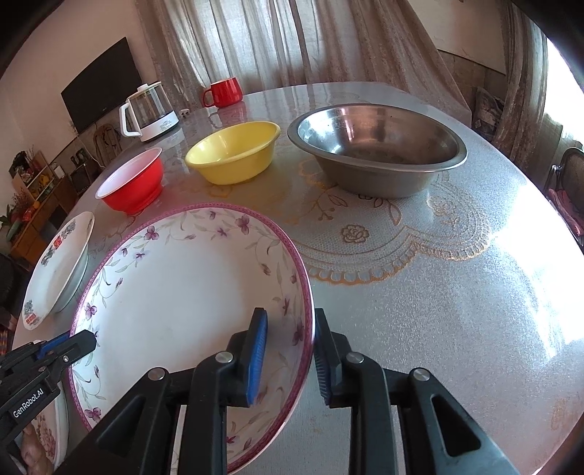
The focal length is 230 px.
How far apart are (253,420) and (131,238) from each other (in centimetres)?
18.4

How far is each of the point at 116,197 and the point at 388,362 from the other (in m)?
0.316

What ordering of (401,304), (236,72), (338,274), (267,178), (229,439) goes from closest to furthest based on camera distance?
(229,439)
(401,304)
(338,274)
(267,178)
(236,72)

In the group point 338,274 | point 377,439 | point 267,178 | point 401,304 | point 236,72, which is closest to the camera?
point 377,439

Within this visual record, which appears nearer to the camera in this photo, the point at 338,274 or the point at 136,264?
the point at 338,274

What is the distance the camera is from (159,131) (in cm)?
49.7

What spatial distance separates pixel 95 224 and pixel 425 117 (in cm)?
50.1

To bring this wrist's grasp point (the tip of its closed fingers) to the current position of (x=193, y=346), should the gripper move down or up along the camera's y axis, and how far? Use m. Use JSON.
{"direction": "down", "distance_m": 0.022}

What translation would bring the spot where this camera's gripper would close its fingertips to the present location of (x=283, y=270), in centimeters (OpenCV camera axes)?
(-0.4, -2.7, 0.9)

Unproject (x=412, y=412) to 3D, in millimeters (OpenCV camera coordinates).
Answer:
(41, 51, 51)

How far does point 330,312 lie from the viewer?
134mm

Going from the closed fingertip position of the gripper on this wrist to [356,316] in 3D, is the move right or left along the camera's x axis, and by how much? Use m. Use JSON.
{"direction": "right", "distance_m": 0.041}

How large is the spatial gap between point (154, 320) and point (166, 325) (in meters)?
0.015

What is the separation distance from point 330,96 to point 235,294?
52.7 cm

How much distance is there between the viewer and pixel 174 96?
4.359 feet

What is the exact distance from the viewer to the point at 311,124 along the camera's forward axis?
0.211 m

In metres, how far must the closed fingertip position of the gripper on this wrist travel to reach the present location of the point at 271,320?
0.011

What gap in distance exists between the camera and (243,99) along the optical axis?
1.864 ft

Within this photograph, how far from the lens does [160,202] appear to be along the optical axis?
0.840ft

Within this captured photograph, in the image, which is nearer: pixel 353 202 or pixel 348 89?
pixel 353 202

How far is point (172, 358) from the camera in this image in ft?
0.405

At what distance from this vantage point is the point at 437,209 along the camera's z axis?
0.560 feet

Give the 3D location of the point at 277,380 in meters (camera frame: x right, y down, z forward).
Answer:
(-0.005, 0.064, 0.102)

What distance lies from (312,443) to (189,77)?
6.768 ft

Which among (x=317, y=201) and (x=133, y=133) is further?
(x=133, y=133)

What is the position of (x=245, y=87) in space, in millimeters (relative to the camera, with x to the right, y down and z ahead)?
(-325, -1302, 1359)

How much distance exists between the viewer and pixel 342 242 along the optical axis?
16.7 centimetres
